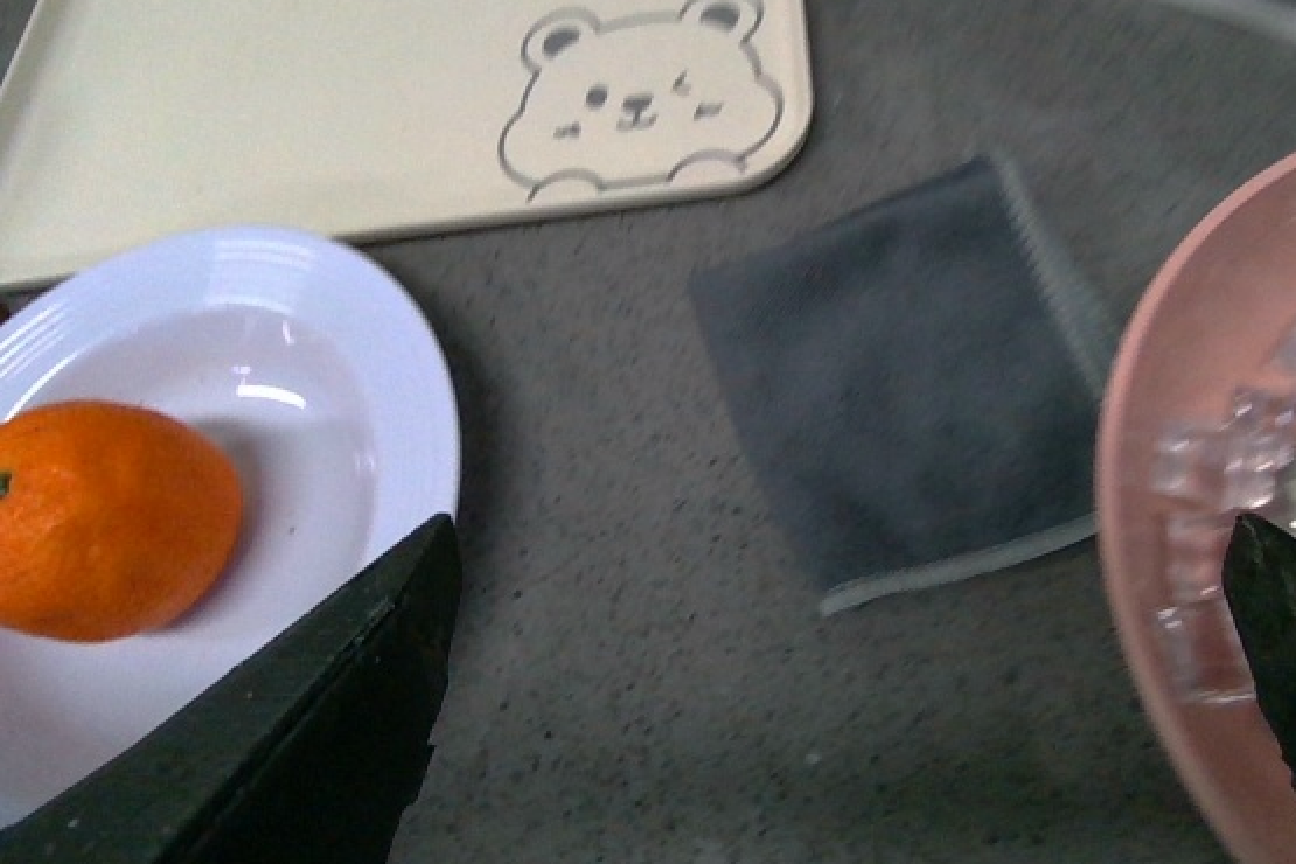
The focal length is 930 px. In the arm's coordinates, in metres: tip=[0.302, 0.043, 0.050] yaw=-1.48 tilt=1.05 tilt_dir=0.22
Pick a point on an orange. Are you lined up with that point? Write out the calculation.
Orange: pixel (122, 505)
Where the gripper would land if it went straight down: (915, 726)
Error right in the picture ~ -0.215 m
Error up in the picture ~ 0.052 m
Picture right, in the arm's axes = (cos(yaw), sin(yaw)) = (cos(-1.48), sin(-1.48)) = (0.091, -0.996)
Picture up, in the arm's axes = (-sin(yaw), cos(yaw)) = (0.996, 0.091)
Move = error right * picture right + error up * picture up = -0.215 * (0.091, -0.996) + 0.052 * (0.996, 0.091) = (0.032, 0.219) m
Target = tip + move = (0.302, 0.043) + (0.032, 0.219) = (0.334, 0.262) m
Distance to move = sqrt(0.032**2 + 0.219**2) = 0.221 m
Lined up (within 0.02 m)? 0.221 >= 0.02, so no
